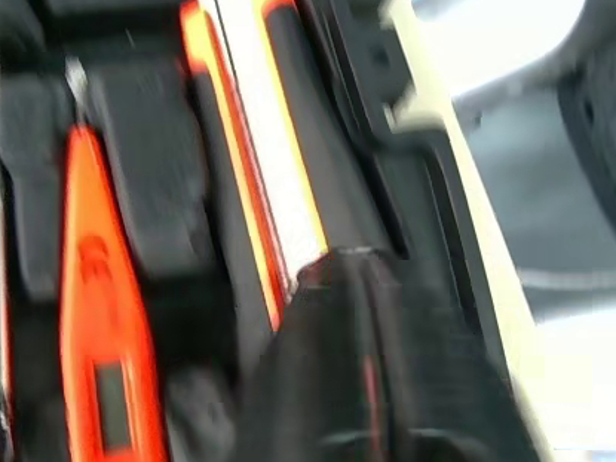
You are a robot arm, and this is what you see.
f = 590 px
Prompt: What's the distance to the slim orange tester screwdriver at (107,354) from the camera position?
A. 11 cm
B. 7 cm
Response: A

Prompt: What distance separates the spot at pixel (64,18) from the camera?
A. 5 cm
B. 8 cm
C. 3 cm
D. 15 cm
Response: D

Prompt: Checking: how far is the spot at pixel (9,373) from my camera right now?
A. 21 cm
B. 11 cm
Response: B

Prompt: Are the camera and the spot at pixel (232,55) separated by more than 8 cm?
A. Yes
B. No
Response: A

Prompt: Which object, the spot at pixel (318,8) or the spot at pixel (54,168), has more distance to the camera?
A. the spot at pixel (318,8)
B. the spot at pixel (54,168)
Response: A

